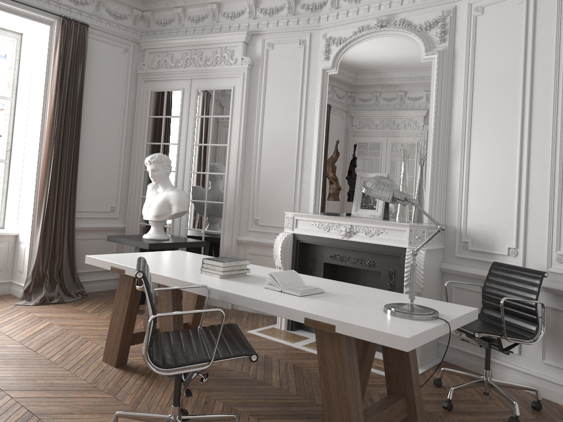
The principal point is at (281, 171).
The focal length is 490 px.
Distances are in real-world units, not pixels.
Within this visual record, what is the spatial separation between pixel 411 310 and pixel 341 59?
322 cm

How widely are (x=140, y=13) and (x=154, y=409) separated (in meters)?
4.85

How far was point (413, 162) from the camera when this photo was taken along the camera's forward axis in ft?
14.5

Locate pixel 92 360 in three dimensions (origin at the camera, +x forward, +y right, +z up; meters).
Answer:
(3.58, -1.39, -1.39)

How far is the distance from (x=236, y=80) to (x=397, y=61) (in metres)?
1.89

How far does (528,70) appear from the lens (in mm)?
3738

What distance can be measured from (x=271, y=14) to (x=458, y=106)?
95.1 inches

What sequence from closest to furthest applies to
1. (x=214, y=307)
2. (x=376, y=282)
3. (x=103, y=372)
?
(x=103, y=372)
(x=376, y=282)
(x=214, y=307)

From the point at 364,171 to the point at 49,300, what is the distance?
3553mm

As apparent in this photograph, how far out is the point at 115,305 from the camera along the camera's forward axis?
11.6ft

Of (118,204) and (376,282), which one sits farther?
(118,204)

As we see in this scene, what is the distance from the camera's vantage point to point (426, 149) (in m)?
4.37

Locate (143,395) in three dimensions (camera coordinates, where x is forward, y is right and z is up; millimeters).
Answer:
(3025, -857, -1397)

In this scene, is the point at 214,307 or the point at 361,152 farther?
the point at 214,307

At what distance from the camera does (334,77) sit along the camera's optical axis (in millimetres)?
5067

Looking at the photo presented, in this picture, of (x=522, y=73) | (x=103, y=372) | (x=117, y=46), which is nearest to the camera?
(x=103, y=372)

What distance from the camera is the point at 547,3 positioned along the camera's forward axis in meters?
3.67

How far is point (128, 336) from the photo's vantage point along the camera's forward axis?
3.48 m

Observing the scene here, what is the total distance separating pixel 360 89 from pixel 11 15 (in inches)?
150

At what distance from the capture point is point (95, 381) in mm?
3202

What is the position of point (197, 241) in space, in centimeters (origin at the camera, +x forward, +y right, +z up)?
(522, -90, -75)

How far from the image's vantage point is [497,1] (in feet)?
13.1

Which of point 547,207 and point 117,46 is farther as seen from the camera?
point 117,46
